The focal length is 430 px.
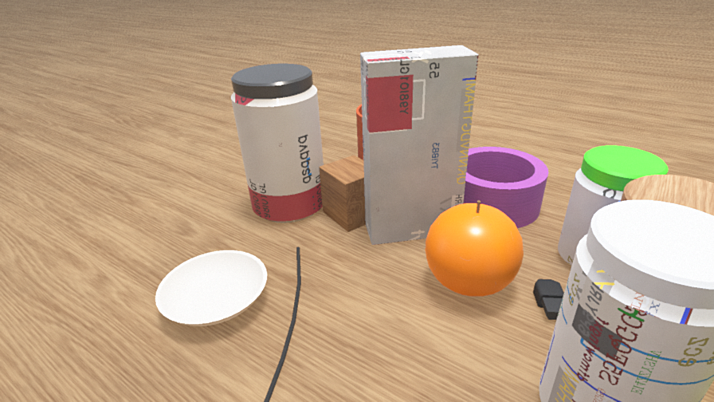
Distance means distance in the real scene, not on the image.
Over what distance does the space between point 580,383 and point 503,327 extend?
0.104 meters

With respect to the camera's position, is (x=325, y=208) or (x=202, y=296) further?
(x=325, y=208)

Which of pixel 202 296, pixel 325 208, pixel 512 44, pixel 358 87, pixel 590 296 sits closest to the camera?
pixel 590 296

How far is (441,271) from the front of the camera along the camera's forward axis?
34.1cm

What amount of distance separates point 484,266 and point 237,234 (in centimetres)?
25.9

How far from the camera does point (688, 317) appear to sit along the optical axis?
0.183 m

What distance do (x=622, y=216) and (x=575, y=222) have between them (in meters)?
0.159

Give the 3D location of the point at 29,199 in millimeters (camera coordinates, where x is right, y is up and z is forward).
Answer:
(-409, 2, 539)

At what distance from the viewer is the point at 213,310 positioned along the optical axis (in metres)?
0.355

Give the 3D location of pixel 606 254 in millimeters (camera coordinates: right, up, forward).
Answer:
(116, -25, 200)

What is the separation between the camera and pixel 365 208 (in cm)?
44.8

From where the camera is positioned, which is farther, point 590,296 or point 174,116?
point 174,116

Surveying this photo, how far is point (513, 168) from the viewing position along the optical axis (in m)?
0.494

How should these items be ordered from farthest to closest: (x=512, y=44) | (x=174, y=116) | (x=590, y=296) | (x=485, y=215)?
(x=512, y=44), (x=174, y=116), (x=485, y=215), (x=590, y=296)

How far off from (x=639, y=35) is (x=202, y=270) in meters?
1.390

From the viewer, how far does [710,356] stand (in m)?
0.191

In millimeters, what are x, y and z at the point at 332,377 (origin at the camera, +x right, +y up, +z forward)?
(-17, -123, 300)

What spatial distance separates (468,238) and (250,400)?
192 mm

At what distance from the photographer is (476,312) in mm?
348

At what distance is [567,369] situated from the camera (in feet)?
0.778

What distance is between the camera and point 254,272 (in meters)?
0.382

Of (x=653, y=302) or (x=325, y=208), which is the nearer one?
(x=653, y=302)

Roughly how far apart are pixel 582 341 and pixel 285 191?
303mm
